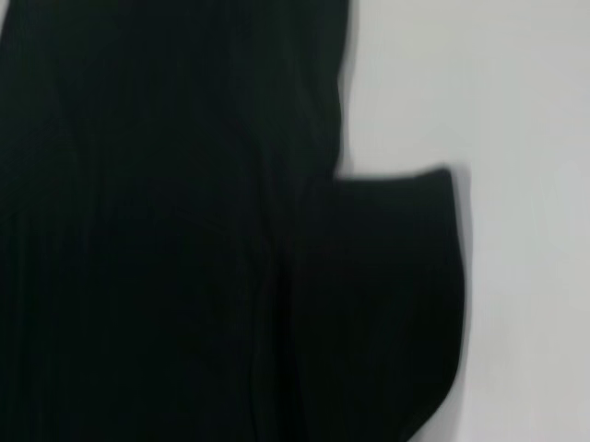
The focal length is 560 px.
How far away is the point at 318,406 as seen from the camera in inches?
11.79

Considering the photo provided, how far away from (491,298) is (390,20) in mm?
193

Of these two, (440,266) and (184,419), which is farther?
(184,419)

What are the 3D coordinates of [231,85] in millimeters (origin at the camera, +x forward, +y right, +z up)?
(426, -53, 105)

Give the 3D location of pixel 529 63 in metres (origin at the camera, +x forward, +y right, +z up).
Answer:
(0.295, 0.120, 0.084)

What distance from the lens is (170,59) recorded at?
1.595 ft

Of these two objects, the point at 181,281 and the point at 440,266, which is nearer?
the point at 440,266

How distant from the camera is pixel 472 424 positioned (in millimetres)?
253

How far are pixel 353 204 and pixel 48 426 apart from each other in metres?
0.286

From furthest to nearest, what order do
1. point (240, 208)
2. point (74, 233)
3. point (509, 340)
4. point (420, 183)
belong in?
point (74, 233) → point (240, 208) → point (420, 183) → point (509, 340)

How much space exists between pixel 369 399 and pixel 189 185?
0.212 metres

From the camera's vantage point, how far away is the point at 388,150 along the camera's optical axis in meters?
0.328

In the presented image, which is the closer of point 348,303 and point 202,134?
point 348,303

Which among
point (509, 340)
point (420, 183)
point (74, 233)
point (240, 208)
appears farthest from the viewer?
point (74, 233)

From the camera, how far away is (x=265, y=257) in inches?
13.87

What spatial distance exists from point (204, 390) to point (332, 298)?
0.339 feet

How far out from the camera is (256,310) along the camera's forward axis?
0.343m

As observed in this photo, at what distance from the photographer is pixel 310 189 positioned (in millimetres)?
351

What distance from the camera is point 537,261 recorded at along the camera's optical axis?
10.23 inches

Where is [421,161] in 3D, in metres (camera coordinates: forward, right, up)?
(0.313, 0.068, 0.034)

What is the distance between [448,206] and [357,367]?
9.7 centimetres

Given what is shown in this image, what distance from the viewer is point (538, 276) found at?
25.7 cm
